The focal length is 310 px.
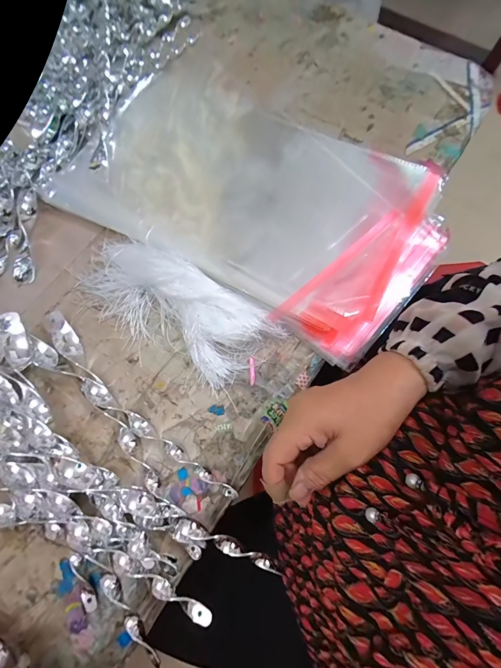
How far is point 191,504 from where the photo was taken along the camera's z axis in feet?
1.00

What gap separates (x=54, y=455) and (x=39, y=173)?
0.34m

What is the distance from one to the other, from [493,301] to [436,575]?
0.642ft

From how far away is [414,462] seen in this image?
0.734ft

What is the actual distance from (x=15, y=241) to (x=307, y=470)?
42.7 cm

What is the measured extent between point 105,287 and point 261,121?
314 millimetres

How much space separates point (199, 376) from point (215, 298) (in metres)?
0.09

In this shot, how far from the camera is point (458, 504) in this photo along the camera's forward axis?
0.593 ft

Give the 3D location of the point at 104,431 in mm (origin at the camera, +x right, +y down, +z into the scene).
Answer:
(-153, 103, 328)

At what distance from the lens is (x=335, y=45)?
1.685 feet

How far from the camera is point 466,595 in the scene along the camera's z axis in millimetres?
159

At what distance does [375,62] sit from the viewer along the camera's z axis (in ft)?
1.62

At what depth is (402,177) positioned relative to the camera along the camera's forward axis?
383mm

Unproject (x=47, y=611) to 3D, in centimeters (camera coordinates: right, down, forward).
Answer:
(-18.1, 24.7, 27.8)

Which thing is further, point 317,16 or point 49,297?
point 317,16

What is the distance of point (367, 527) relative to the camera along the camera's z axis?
0.22 metres

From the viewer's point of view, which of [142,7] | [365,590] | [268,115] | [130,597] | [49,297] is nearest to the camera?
[365,590]

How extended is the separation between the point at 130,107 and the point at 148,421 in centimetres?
44.2

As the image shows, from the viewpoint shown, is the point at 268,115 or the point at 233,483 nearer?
the point at 233,483

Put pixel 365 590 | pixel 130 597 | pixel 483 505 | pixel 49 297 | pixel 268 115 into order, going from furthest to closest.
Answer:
1. pixel 268 115
2. pixel 49 297
3. pixel 130 597
4. pixel 365 590
5. pixel 483 505

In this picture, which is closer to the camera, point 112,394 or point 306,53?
point 112,394

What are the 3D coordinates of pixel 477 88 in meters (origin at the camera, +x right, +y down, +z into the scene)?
(0.357, -0.385, 0.490)

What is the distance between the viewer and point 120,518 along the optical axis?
0.870ft
